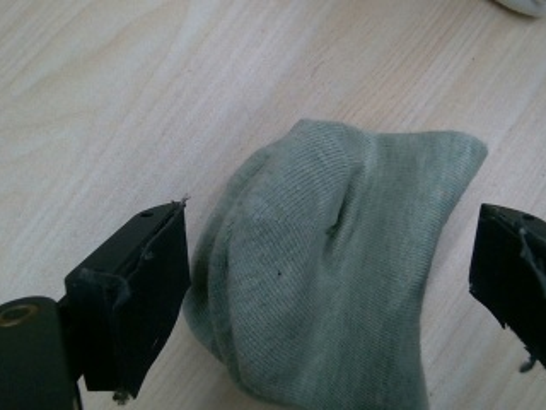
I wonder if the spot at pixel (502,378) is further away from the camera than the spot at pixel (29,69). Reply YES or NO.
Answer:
NO
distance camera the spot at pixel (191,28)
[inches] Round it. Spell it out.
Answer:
six inches
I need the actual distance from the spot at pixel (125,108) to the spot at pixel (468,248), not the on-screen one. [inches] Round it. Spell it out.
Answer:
five inches
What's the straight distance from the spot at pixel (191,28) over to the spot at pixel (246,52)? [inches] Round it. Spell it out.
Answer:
one inch
